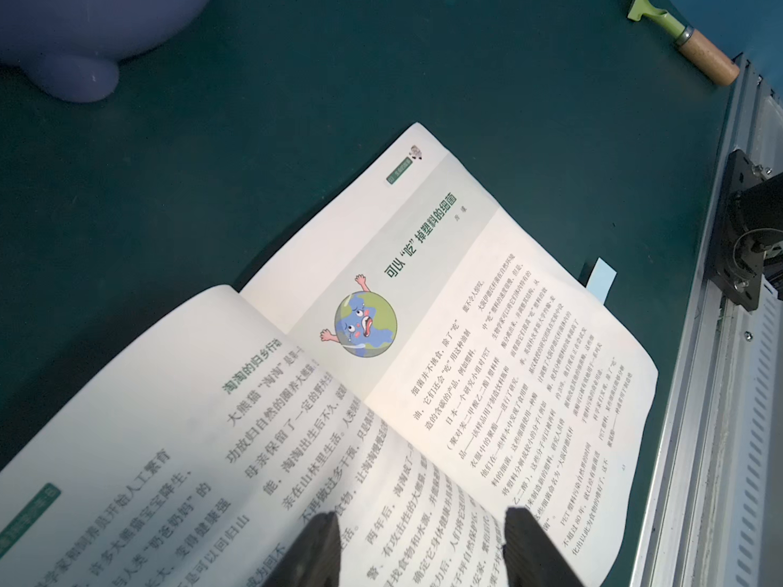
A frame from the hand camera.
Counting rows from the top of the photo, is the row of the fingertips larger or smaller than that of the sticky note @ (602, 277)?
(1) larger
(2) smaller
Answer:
1
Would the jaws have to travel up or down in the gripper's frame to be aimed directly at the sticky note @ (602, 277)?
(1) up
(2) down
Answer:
2
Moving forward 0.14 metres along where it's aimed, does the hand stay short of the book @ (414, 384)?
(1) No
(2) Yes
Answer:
1
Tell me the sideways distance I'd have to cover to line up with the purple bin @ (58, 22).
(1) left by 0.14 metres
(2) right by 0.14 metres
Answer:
1
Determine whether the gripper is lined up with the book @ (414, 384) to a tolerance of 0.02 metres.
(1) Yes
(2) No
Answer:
2
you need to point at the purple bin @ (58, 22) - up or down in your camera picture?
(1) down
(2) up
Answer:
2
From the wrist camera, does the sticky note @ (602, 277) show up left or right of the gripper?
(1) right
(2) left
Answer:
1
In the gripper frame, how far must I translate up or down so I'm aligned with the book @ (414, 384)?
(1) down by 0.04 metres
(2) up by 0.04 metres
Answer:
1
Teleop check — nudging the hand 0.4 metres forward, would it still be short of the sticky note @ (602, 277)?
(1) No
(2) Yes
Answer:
1
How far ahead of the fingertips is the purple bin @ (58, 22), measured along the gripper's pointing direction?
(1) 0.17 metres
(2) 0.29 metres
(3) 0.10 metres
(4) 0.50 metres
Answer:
3
